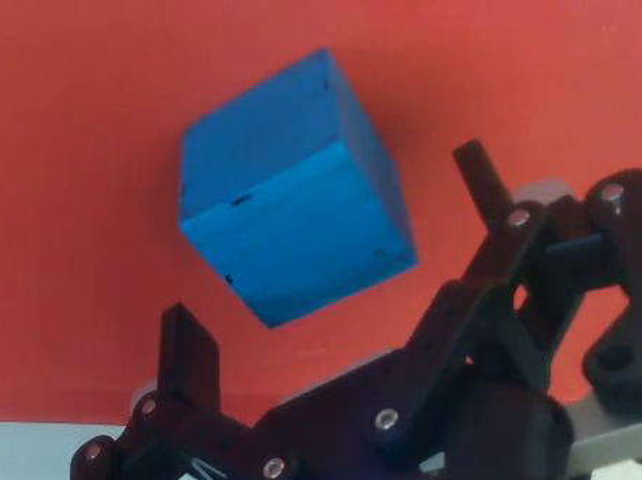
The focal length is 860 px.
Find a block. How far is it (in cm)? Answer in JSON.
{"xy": [293, 207], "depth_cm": 23.1}
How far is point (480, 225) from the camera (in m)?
0.297
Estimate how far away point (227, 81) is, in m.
0.259
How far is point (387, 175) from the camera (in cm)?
25.6
